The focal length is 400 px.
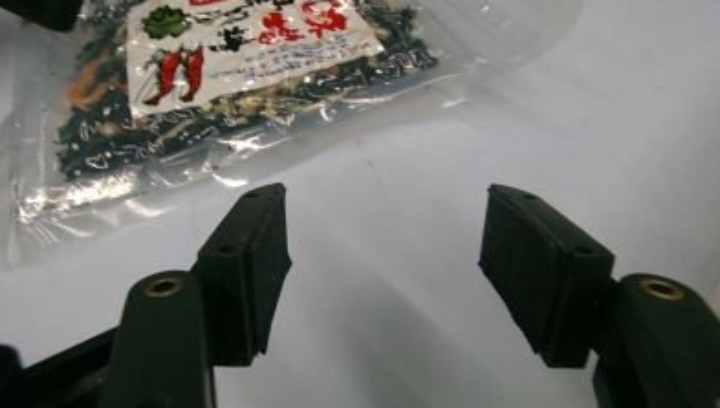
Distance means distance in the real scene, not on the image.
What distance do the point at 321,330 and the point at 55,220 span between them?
0.12 meters

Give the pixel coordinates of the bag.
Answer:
(239, 63)

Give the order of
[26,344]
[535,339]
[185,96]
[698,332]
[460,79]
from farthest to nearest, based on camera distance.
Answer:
[460,79], [185,96], [26,344], [535,339], [698,332]

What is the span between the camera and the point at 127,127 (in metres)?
0.17

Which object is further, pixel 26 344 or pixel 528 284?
pixel 26 344

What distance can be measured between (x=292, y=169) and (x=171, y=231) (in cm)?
5.4

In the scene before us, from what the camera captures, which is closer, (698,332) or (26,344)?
(698,332)

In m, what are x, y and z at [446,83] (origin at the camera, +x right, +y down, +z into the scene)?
(0.043, -0.060, 0.198)

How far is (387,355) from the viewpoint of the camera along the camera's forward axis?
0.416ft

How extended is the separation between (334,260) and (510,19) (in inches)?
6.96

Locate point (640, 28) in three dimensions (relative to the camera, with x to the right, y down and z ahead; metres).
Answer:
(0.152, -0.095, 0.216)

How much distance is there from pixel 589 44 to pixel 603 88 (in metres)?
0.04

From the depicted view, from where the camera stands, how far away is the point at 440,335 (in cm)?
13.0

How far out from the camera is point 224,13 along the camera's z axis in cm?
20.9

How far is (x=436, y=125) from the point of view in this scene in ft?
0.59

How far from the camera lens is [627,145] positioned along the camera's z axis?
6.71 inches

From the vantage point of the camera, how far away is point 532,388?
0.12 metres

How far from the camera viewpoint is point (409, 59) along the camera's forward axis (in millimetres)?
190
